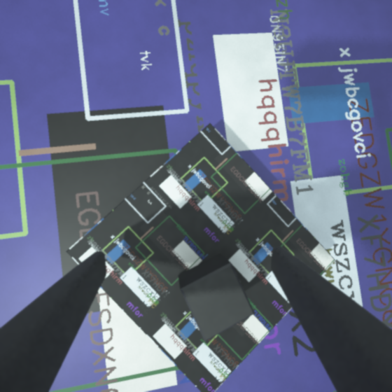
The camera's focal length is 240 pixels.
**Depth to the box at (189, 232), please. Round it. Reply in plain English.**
The box at (189, 232) appears at a camera distance of 17 cm.

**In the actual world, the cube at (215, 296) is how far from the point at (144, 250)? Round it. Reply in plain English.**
distance from the cube at (215, 296) to the point at (144, 250) is roughly 6 cm

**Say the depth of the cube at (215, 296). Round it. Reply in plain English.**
The cube at (215, 296) is at a depth of 13 cm.

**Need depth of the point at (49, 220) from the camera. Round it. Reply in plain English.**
The distance from the camera to the point at (49, 220) is 18 cm.

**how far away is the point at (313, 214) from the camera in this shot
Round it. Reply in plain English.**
The camera is separated from the point at (313, 214) by 20 cm.

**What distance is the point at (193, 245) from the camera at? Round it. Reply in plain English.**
The distance from the camera to the point at (193, 245) comes out to 17 cm.

